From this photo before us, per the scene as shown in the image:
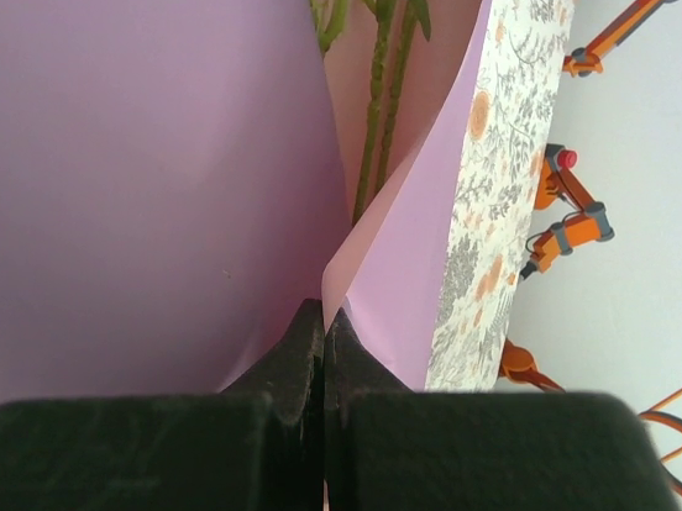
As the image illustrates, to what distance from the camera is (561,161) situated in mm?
676

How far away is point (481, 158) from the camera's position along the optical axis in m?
0.43

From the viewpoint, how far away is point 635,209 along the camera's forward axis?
2.098ft

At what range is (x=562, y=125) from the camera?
0.67m

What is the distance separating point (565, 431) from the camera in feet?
0.11

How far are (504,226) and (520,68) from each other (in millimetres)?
170

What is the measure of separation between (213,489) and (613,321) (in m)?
0.76

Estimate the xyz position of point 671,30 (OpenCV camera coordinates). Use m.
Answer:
(0.390, -0.267, 0.582)

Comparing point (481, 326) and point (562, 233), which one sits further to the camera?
point (562, 233)

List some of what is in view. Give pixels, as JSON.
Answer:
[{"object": "paper", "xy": [116, 140]}]

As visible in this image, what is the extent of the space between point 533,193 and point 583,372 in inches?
11.38

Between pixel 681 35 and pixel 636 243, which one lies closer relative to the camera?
pixel 681 35

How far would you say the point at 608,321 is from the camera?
684 millimetres

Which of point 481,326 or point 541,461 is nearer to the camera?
point 541,461

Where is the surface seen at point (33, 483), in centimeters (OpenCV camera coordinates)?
(-2.0, 1.5, 3.0)

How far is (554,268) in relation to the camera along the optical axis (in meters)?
0.71

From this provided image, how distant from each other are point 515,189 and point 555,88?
14.6cm

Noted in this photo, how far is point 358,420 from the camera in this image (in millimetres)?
39
